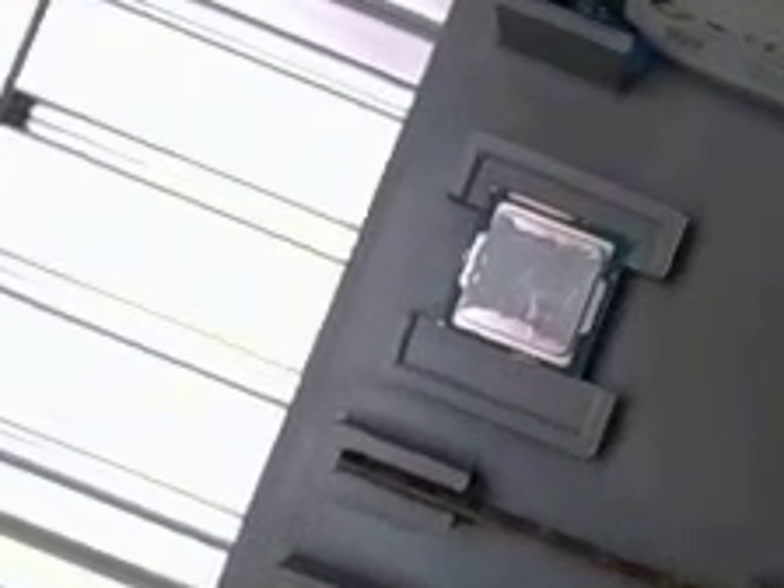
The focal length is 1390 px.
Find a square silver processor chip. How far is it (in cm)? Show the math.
Location: (533, 271)
Opposite edges: (465, 255), (599, 308)
Apparent span = √((599 − 465)² + (308 − 255)²) = 144 px
True span ≈ 3.4 cm
Depth = focal length × true span / apparent span = 1390 × 3.4 / 144 = 32.8 cm
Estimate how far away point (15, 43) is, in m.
0.35
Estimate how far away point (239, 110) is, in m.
0.35
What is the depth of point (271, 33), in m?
0.35
